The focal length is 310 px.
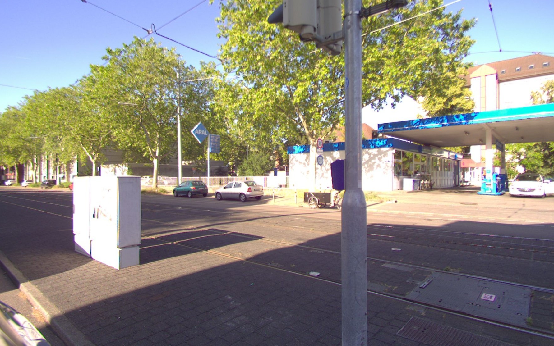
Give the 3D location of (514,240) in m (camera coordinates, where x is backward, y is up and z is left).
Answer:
(-6.69, -1.39, -5.04)

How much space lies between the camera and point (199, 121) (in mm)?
34715

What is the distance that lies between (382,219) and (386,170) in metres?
13.4

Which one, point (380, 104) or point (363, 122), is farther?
point (380, 104)

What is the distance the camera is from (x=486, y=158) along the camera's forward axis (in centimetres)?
4988

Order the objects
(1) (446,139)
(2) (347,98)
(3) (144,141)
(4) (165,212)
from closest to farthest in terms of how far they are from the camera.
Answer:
1. (2) (347,98)
2. (4) (165,212)
3. (1) (446,139)
4. (3) (144,141)

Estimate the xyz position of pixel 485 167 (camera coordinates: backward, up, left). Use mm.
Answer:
(-43790, 725, -29037)

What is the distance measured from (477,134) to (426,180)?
5.18 meters

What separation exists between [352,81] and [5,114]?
7747cm

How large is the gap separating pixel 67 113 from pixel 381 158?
3774 cm

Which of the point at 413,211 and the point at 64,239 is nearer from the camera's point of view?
the point at 64,239

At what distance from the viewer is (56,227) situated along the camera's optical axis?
29.2 feet

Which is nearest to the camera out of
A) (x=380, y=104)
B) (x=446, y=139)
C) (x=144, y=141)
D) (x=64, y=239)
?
(x=64, y=239)

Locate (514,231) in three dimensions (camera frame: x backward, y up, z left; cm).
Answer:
(-784, -143, -591)

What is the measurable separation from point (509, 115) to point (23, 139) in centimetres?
7148

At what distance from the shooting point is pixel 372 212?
14.9 metres

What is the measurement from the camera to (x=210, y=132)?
119 feet

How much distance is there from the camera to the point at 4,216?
1176 centimetres

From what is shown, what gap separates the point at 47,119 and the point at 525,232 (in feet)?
157

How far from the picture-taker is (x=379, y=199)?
18.3 meters

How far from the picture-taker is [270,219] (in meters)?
10.2

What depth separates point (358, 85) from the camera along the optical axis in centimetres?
189

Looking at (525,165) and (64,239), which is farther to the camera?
(525,165)
